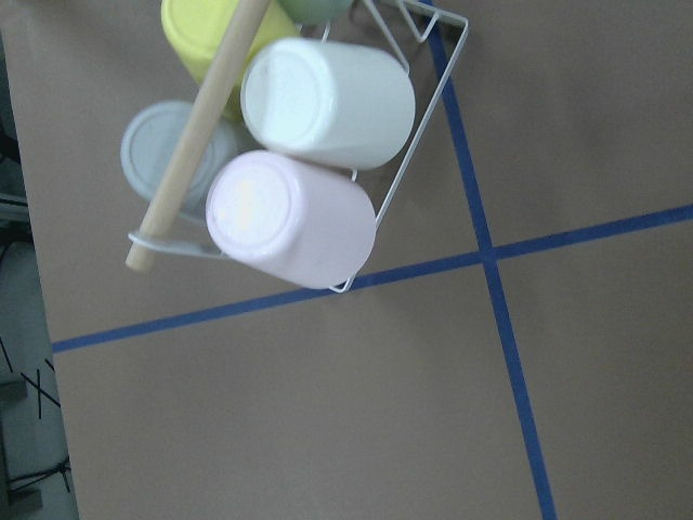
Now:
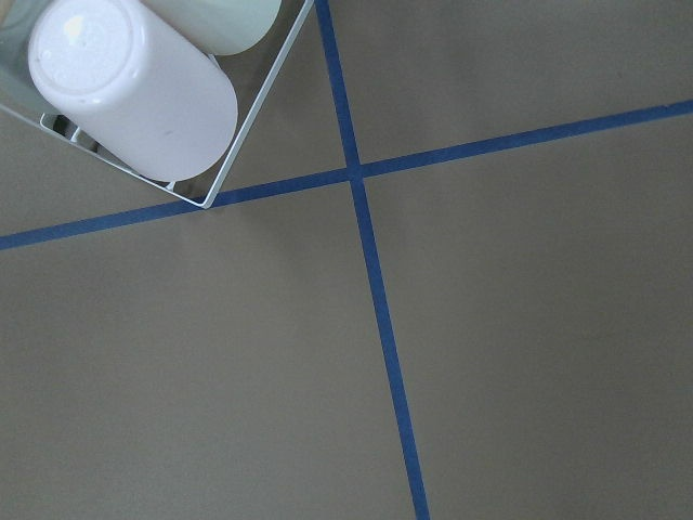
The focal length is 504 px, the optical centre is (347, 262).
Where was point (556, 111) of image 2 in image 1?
out of view
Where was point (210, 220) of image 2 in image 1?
[348, 302]
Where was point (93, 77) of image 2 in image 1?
[260, 234]
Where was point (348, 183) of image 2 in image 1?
[481, 266]
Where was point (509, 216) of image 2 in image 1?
[657, 298]
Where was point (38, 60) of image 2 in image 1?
[214, 218]
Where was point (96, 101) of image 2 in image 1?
[263, 253]
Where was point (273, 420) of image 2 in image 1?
[411, 495]
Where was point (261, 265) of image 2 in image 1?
[396, 346]
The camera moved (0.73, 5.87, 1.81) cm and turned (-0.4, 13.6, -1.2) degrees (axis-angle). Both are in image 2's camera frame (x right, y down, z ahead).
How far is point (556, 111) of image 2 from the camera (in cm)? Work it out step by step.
Same point in image 1: out of view, so can't triangulate
Depth by eye: about 36.7 cm
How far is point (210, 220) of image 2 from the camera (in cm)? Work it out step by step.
Same point in image 1: (348, 302)
Lens distortion: small
Corrected for the turn = (348, 302) rotated by (0.4, -13.6, 1.2) degrees = (225, 298)
Shift in y = 298 - 220 = 78 px
Pixels from centre = 298 - 262 = 36 px
Depth = (focal length * move down - pixels from centre * move ahead) / shift = (504 * 5.87 - 36 * 1.81) / 78 = (2958.48 - 65.16) / 78 = 2893.32 / 78 = 37.1 cm
